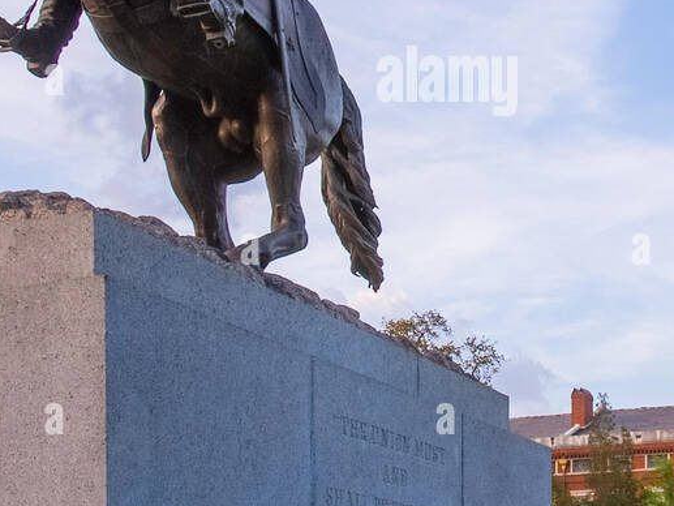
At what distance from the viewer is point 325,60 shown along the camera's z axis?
1047cm

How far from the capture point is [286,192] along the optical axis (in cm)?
961

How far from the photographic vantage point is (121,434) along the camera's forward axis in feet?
22.3

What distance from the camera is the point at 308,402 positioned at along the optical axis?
334 inches

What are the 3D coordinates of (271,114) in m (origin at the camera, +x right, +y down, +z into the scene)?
(-0.37, -0.79, 9.66)

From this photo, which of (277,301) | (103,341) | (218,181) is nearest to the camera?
(103,341)

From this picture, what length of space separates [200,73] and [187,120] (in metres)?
0.69

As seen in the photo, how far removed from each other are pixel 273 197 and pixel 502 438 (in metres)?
2.70

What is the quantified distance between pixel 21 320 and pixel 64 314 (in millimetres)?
209

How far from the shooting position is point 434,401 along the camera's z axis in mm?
10188

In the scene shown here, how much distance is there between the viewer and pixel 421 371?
1019 cm

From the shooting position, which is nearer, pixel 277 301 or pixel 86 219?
pixel 86 219

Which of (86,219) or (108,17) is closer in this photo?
(86,219)

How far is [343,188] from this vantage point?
1144 cm

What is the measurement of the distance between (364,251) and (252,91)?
2160 mm

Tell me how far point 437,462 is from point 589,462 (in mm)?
40490

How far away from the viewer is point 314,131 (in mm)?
10340

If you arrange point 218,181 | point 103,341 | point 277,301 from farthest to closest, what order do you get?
point 218,181
point 277,301
point 103,341

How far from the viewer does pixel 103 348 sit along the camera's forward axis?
6796 mm

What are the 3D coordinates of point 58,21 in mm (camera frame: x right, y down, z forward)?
(-1432, -1191, 8763)

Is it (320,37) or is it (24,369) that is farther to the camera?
(320,37)

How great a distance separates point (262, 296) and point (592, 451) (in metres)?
41.3

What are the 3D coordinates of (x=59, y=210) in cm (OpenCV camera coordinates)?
(-119, -19, 741)
